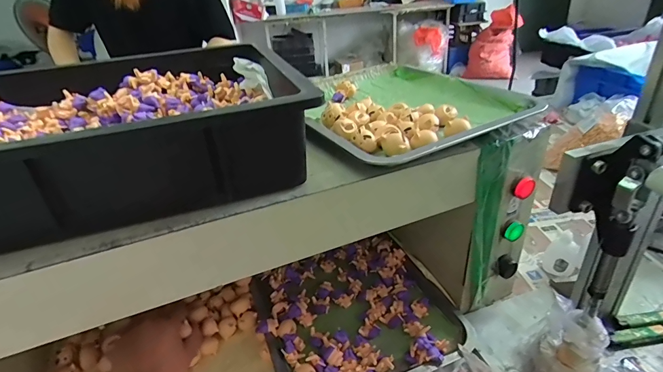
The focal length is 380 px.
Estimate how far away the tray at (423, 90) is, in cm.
51.9
